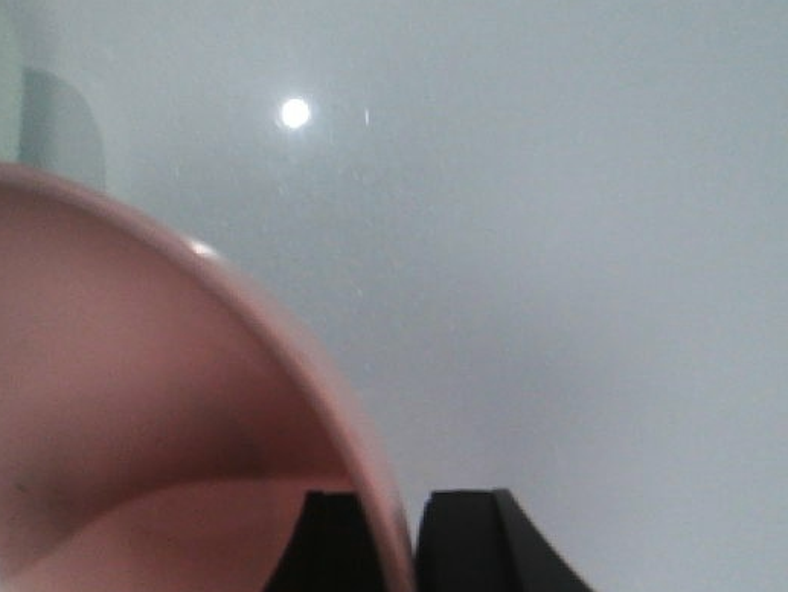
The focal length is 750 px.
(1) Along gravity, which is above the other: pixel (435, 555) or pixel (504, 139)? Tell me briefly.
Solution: It's pixel (435, 555).
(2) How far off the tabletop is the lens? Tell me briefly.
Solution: It's 10.8 in up.
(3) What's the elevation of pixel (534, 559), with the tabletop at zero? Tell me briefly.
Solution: It's 7.1 in up.
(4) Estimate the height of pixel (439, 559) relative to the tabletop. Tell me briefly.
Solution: It's 7.0 in up.
